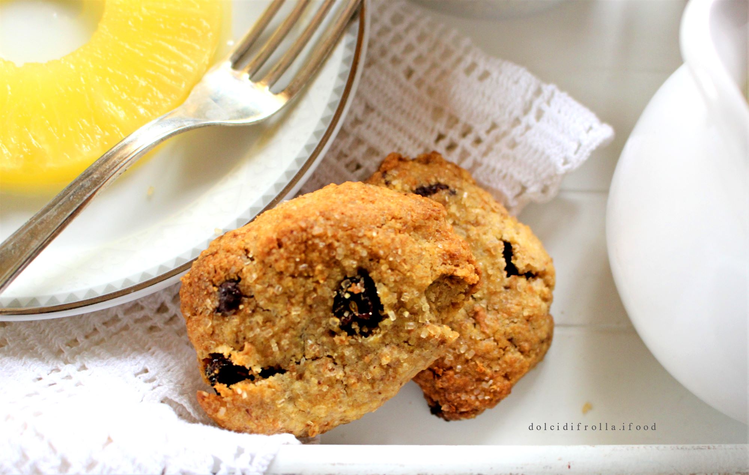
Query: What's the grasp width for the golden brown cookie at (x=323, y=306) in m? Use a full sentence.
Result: Width-wise, the golden brown cookie at (x=323, y=306) comes in at 0.050 metres.
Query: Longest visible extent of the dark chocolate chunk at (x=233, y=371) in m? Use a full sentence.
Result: At its longest, the dark chocolate chunk at (x=233, y=371) measures roughly 0.018 metres.
